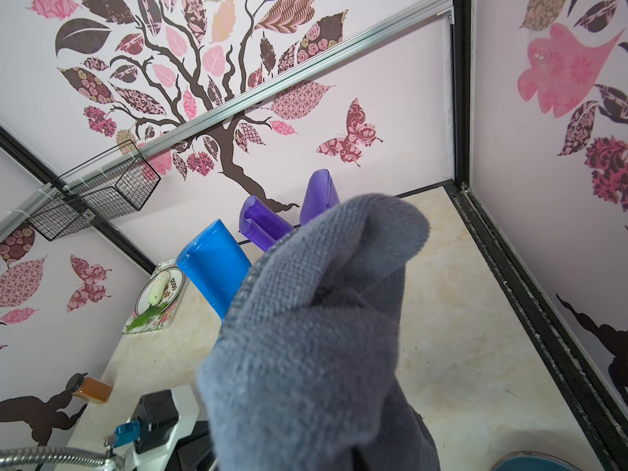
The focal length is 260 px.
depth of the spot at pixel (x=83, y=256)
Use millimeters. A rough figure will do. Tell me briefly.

Maybe 875 mm.

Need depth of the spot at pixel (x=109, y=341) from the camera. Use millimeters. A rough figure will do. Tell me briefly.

Estimated at 893 mm.

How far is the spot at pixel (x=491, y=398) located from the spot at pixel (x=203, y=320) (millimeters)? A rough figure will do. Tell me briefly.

approx 711 mm

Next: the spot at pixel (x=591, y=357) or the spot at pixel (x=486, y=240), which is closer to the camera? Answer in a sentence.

The spot at pixel (x=591, y=357) is the nearer one.

